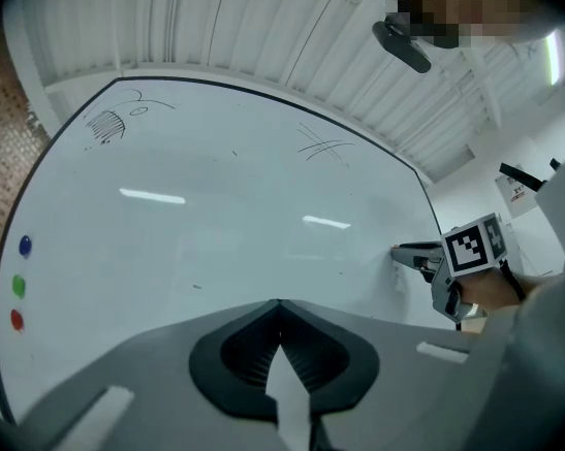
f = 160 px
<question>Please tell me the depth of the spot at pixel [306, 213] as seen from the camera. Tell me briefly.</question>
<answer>Its depth is about 249mm.</answer>
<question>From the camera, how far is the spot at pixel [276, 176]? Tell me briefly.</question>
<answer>Roughly 255mm.</answer>
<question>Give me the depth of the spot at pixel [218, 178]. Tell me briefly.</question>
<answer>Maybe 214mm.</answer>
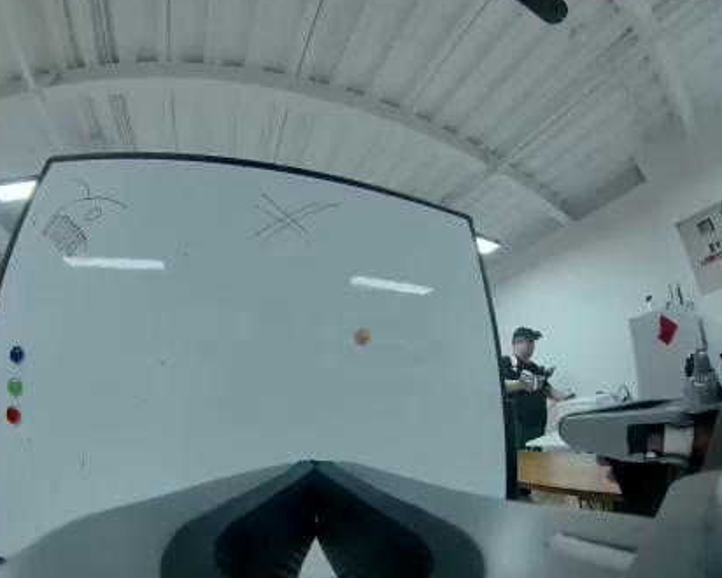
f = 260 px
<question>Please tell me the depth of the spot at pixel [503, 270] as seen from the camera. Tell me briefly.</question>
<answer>Its depth is about 4031mm.</answer>
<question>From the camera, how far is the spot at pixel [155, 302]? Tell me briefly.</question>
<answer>Roughly 382mm.</answer>
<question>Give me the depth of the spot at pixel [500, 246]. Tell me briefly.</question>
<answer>Maybe 3775mm.</answer>
